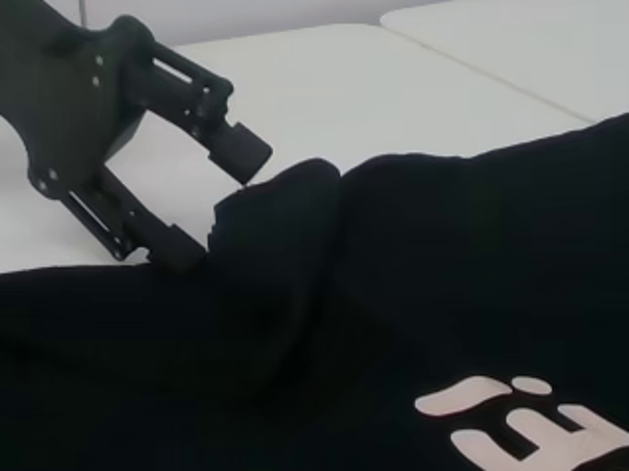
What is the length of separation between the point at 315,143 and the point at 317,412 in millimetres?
263

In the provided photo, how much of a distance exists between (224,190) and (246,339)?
0.507 feet

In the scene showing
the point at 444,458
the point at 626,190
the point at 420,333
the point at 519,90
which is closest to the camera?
the point at 444,458

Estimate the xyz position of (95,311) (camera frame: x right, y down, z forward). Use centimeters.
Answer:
(-8.3, 2.9, 45.7)

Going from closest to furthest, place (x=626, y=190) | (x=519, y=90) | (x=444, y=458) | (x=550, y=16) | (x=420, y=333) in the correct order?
(x=444, y=458), (x=420, y=333), (x=626, y=190), (x=519, y=90), (x=550, y=16)

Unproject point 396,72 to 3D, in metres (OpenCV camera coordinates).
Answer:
(0.052, -0.103, 0.754)

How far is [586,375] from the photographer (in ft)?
1.40

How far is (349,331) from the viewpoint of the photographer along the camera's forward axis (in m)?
0.45

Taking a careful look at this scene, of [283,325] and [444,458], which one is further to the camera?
[283,325]

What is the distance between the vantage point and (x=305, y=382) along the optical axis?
419 millimetres

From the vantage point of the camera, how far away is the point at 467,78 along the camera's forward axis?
0.74 m

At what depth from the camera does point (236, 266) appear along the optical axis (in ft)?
1.61

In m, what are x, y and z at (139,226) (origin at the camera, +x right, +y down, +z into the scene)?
(-0.073, -0.004, 0.496)

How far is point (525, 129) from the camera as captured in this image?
657 millimetres

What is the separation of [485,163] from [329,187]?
94 millimetres

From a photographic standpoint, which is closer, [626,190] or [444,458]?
[444,458]

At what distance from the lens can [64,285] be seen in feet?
1.54

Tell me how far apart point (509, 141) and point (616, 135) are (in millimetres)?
55

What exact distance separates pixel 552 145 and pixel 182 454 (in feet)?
1.03

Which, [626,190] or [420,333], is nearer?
[420,333]

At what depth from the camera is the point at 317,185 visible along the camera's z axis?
549 millimetres

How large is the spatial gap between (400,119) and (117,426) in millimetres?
326

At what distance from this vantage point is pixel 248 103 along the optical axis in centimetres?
70.3
